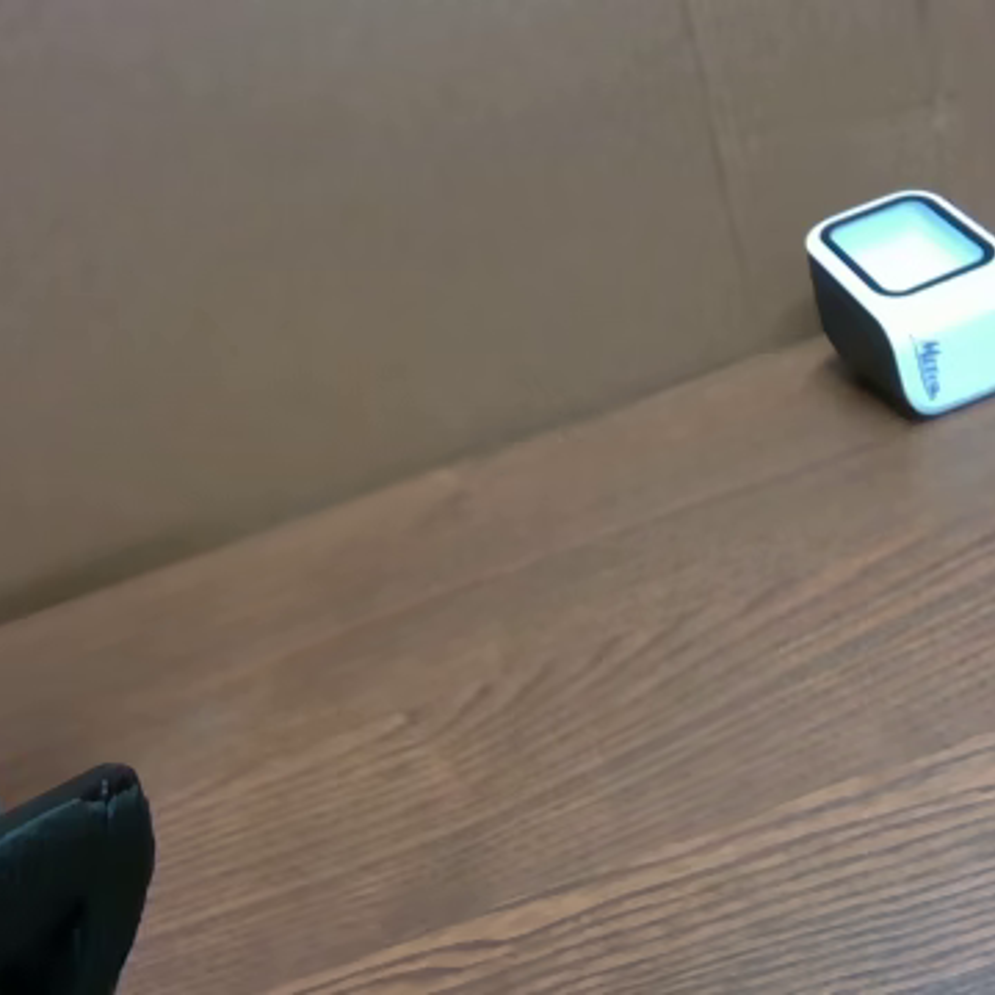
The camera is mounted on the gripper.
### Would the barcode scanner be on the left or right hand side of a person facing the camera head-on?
left

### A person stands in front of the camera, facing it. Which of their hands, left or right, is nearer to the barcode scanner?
left

